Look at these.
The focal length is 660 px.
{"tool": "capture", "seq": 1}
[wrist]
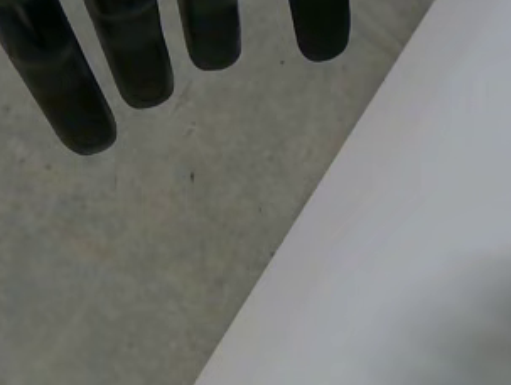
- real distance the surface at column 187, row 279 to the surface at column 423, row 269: 29.4 cm
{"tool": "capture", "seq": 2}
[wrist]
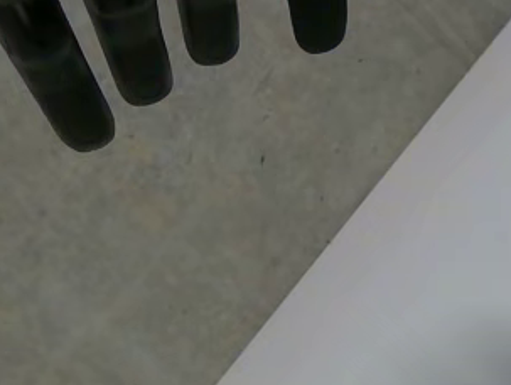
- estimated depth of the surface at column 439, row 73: 64.3 cm
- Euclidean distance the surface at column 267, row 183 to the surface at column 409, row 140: 14.4 cm
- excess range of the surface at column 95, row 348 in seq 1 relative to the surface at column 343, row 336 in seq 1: 19.9 cm
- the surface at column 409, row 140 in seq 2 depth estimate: 64.1 cm
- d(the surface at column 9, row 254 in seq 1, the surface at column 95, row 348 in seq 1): 10.6 cm
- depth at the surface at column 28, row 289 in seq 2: 60.4 cm
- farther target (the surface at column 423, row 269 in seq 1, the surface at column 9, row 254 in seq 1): the surface at column 9, row 254 in seq 1
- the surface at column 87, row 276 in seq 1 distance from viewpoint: 58.3 cm
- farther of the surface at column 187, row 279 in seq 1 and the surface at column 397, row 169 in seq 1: the surface at column 187, row 279 in seq 1
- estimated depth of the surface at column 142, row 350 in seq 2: 62.1 cm
